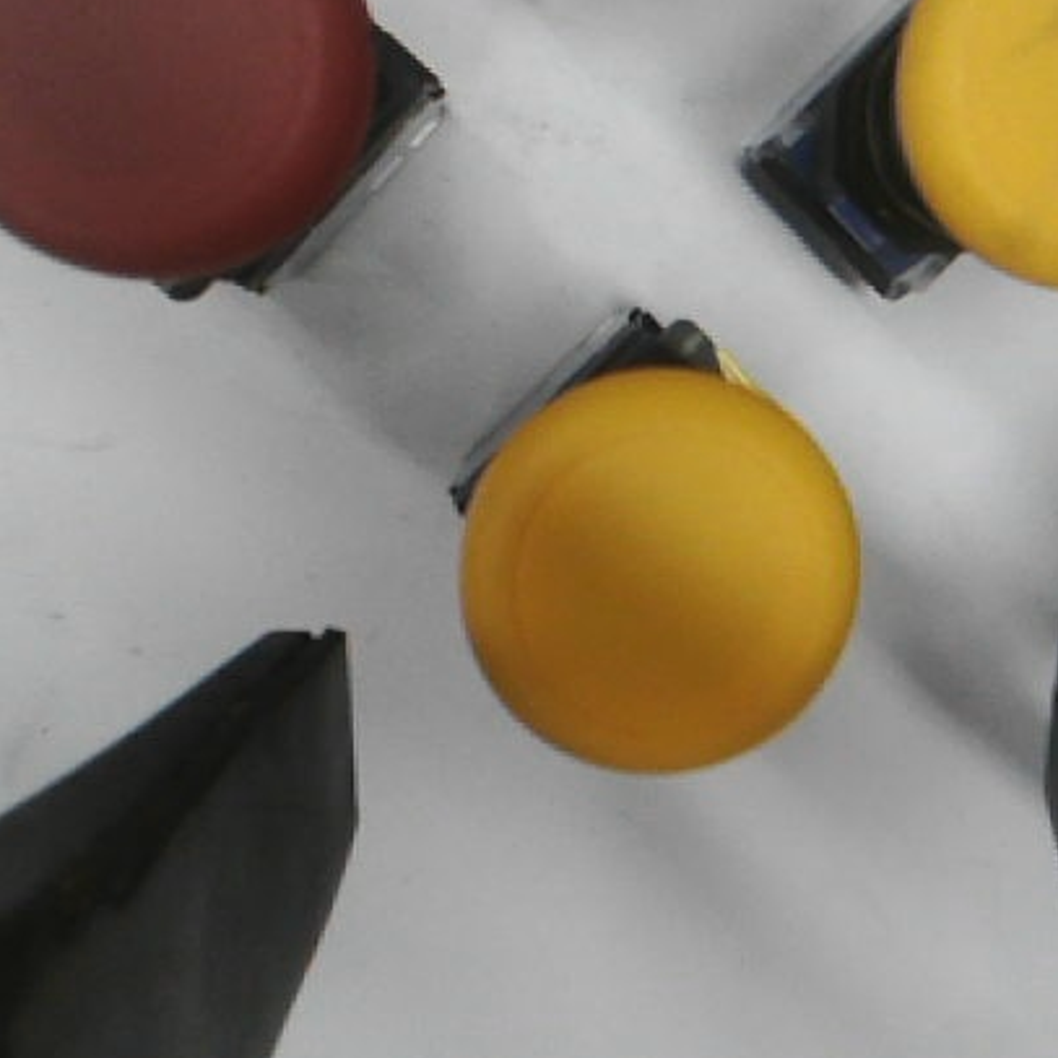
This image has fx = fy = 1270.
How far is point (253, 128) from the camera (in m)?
0.108
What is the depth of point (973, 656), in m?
0.204
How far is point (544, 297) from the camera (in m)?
0.188
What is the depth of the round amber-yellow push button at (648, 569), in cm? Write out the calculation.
True size ≈ 3.8 cm
Endpoints: (509, 709), (796, 422)
Size in pixels = √((796 − 509)² + (709 − 422)²) = 406 px
Depth = focal length × true size ÷ size in pixels = 1270 × 3.8 ÷ 406 = 11.9 cm
